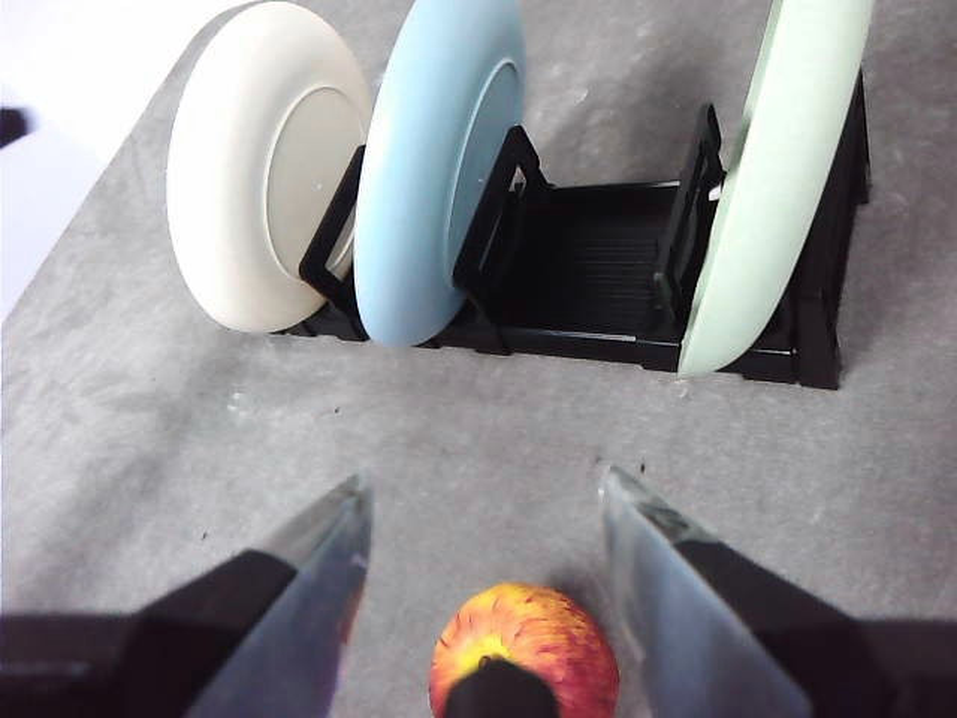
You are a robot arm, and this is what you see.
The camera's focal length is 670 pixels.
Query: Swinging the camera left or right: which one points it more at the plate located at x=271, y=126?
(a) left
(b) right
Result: (a) left
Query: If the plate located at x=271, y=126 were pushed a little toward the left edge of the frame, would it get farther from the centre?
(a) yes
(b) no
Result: (a) yes
